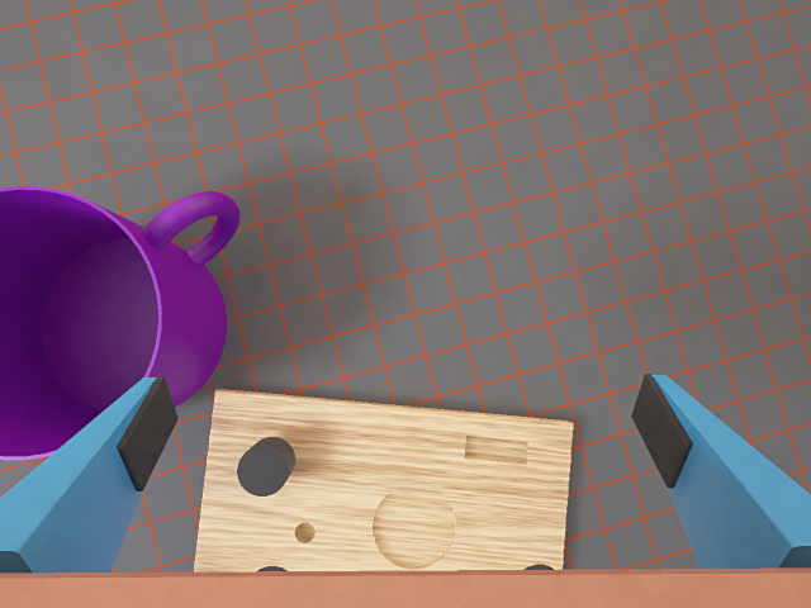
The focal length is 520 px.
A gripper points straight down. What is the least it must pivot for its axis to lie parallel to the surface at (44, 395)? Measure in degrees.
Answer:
2
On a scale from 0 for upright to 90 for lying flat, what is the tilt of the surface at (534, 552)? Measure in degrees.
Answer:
90
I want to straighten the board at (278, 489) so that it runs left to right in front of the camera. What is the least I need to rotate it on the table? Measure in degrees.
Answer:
6
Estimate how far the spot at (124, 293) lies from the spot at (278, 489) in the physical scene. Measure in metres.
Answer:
0.13
